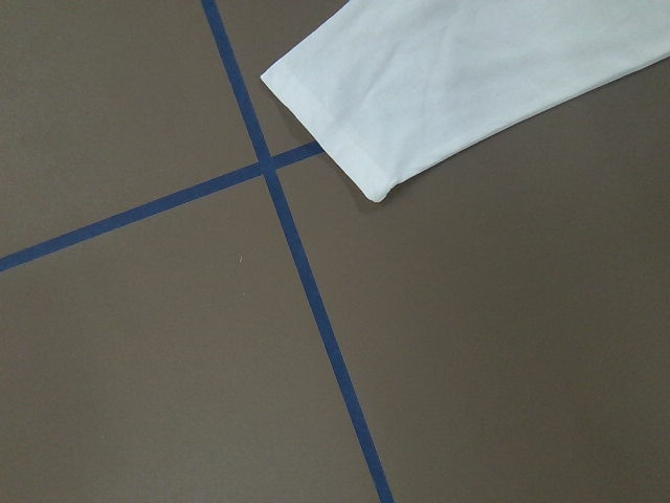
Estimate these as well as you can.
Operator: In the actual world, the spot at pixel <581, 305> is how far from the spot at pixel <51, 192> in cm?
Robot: 40.7 cm
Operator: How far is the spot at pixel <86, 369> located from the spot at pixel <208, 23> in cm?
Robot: 27.9 cm
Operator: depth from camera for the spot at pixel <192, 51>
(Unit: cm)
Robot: 36.4 cm
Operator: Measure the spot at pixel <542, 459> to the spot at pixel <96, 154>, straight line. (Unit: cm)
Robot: 40.7 cm
